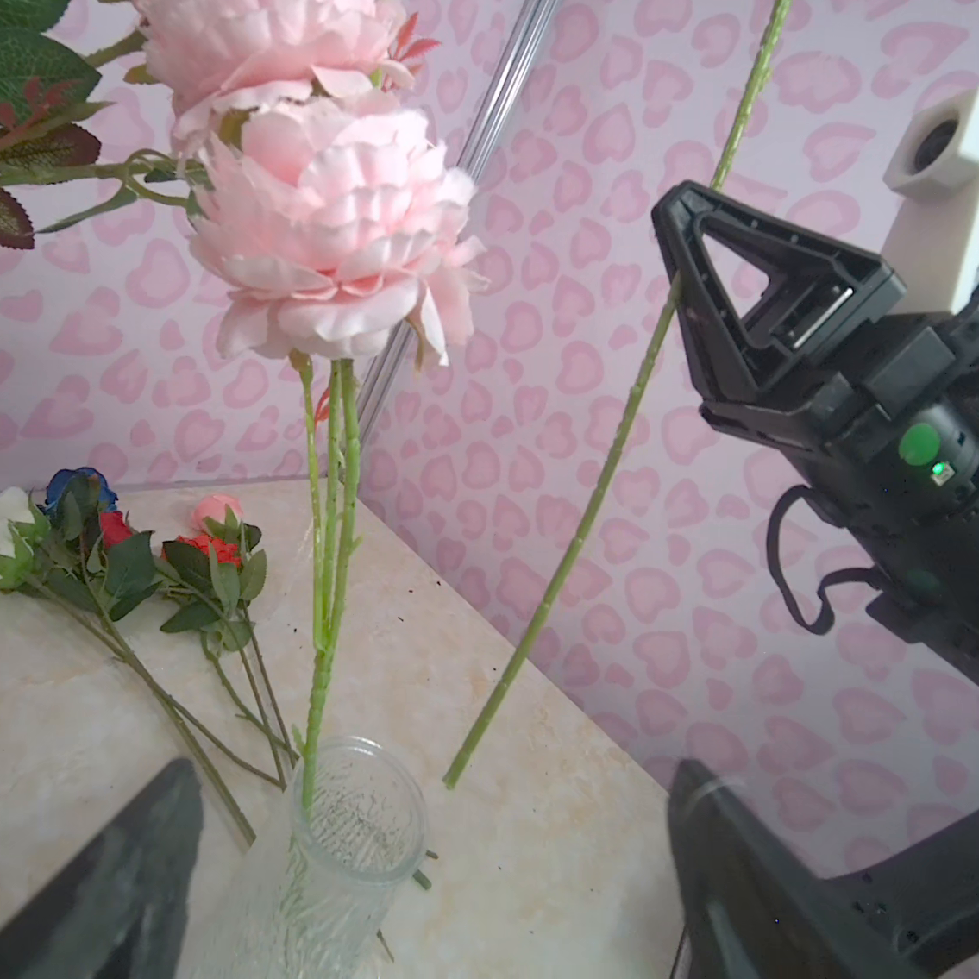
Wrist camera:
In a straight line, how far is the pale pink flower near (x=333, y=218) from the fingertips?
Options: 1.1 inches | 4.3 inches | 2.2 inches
4.3 inches
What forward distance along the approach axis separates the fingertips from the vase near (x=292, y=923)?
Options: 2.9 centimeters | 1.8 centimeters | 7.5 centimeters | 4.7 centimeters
7.5 centimeters
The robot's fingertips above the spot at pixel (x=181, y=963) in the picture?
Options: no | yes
yes
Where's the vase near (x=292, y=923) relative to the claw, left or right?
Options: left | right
left
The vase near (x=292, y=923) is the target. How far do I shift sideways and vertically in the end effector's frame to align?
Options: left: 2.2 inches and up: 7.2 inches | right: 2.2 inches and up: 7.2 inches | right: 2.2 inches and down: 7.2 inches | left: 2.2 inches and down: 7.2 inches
left: 2.2 inches and down: 7.2 inches
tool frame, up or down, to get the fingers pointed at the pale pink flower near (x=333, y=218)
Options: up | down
up
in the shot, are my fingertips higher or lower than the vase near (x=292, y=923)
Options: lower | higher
higher
